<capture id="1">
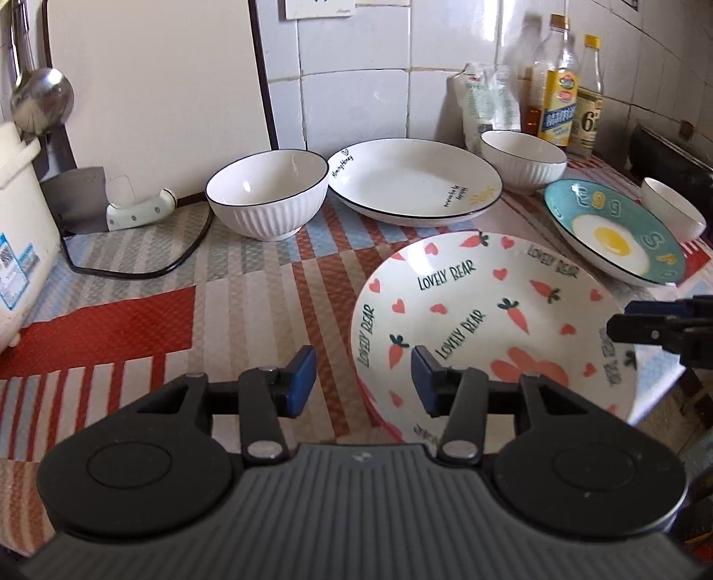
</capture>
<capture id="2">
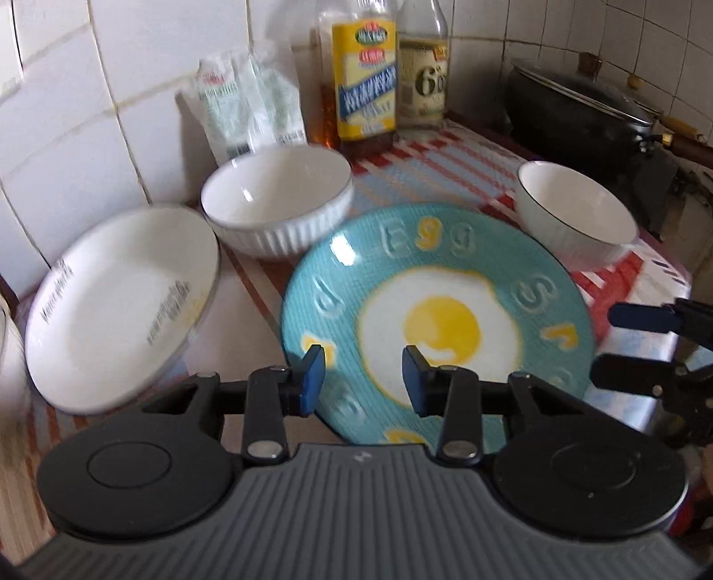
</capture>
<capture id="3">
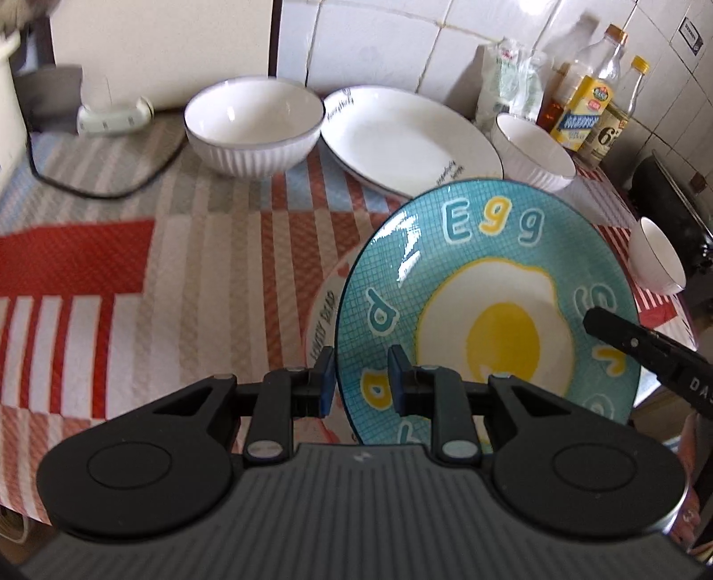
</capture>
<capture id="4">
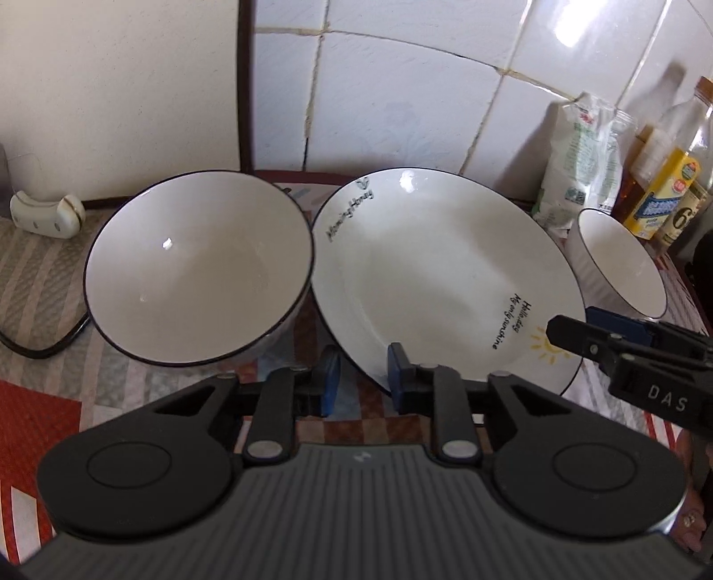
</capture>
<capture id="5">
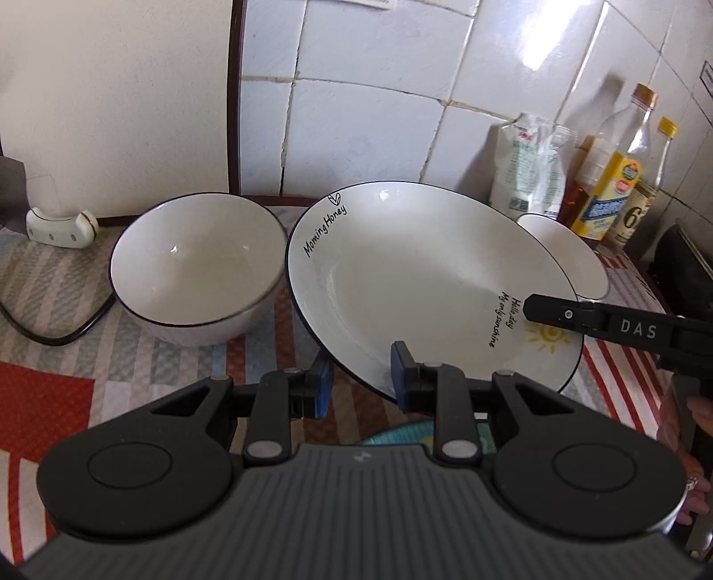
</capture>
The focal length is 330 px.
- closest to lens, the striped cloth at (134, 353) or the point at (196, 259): striped cloth at (134, 353)
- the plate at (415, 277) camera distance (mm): 218
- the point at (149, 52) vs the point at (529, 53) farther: point at (529, 53)
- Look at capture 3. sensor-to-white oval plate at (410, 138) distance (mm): 352
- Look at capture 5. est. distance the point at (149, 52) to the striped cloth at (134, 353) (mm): 223
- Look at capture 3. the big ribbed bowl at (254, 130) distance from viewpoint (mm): 279
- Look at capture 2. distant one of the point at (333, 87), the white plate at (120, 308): point at (333, 87)
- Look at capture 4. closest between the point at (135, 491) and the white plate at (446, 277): point at (135, 491)
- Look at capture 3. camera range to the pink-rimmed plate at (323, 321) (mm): 185
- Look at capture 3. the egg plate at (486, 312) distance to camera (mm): 186
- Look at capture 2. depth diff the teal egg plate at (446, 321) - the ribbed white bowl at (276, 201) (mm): -62
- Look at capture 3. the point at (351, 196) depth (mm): 289
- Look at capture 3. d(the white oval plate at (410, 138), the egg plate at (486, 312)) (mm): 243
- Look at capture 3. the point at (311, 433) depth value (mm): 179
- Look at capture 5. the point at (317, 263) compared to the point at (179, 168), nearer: point at (317, 263)
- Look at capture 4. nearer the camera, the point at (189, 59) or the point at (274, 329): point at (274, 329)
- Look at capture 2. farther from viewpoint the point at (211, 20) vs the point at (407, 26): point at (407, 26)
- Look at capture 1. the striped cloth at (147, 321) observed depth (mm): 240
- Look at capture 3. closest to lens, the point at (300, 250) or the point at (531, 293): point at (531, 293)
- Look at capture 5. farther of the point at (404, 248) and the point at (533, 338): point at (404, 248)
